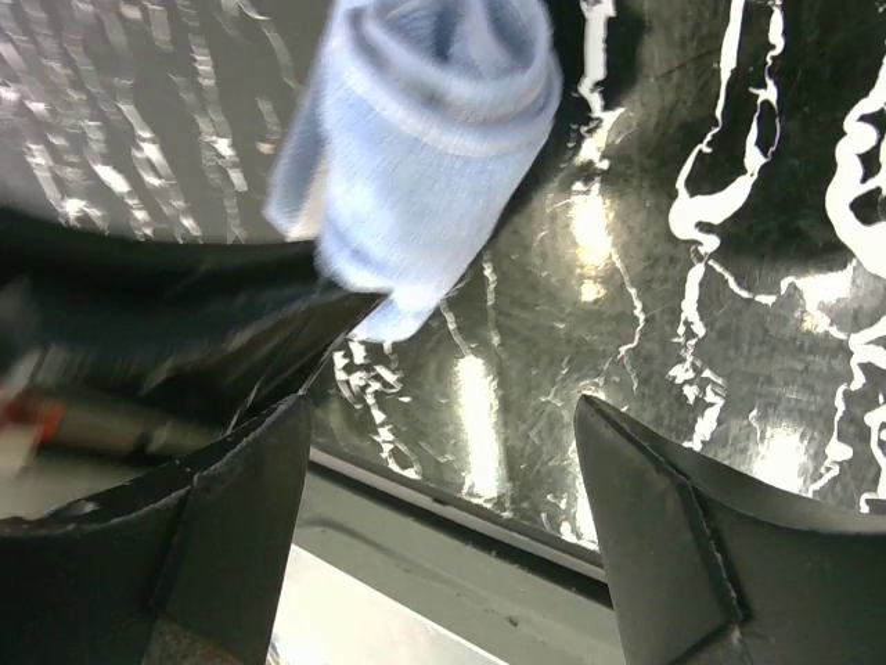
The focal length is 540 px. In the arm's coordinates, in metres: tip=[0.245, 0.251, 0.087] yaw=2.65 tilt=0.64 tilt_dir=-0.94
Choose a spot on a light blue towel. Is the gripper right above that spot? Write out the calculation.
Light blue towel: at (432, 97)
Spot straight below the gripper: (559, 291)
Error right in the image ~ -0.018 m
Error up in the image ~ 0.074 m
Image right, in the arm's axes = (cos(yaw), sin(yaw)) = (cos(2.65), sin(2.65)) = (-0.882, 0.472)
Image up, in the arm's axes = (-sin(yaw), cos(yaw)) = (-0.472, -0.882)
Move = error right * image right + error up * image up = -0.018 * (-0.882, 0.472) + 0.074 * (-0.472, -0.882) = (-0.019, -0.074) m
Target = tip + move = (0.245, 0.251) + (-0.019, -0.074) = (0.226, 0.177) m
Length of the move = sqrt((-0.019)**2 + (-0.074)**2) = 0.076 m
Lined up (within 0.02 m)? 0.076 >= 0.02, so no
